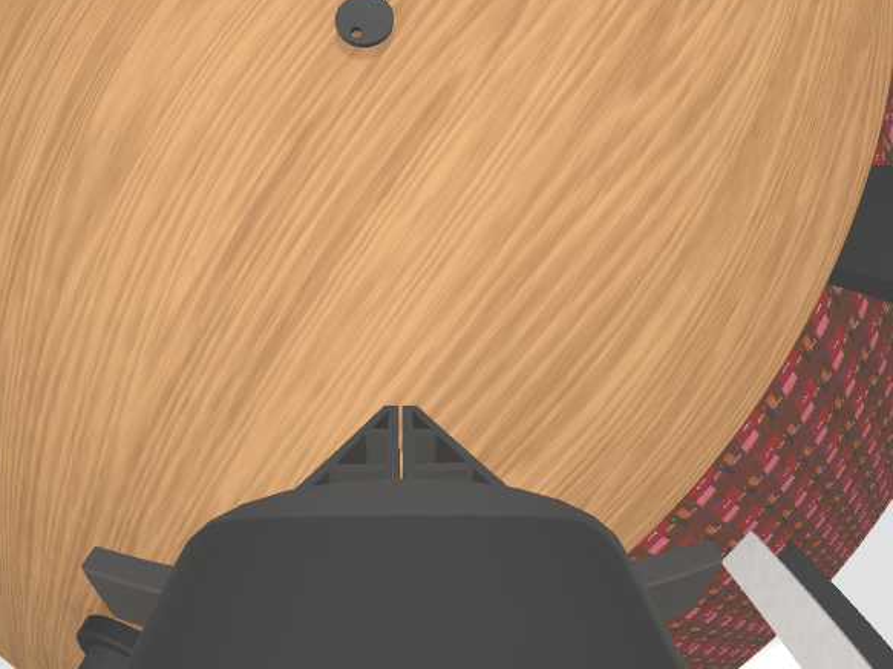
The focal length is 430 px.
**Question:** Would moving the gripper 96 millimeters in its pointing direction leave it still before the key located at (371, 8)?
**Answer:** no

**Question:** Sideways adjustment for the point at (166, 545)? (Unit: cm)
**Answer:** Probably 12.1 centimeters left.

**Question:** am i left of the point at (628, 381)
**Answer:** yes

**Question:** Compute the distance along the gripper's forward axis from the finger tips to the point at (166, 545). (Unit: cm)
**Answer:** 3.8 centimeters from the fingertips.

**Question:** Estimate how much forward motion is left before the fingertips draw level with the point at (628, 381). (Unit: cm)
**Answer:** About 4.3 centimeters along the axis.

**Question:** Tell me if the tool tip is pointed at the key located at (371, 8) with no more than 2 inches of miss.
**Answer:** no

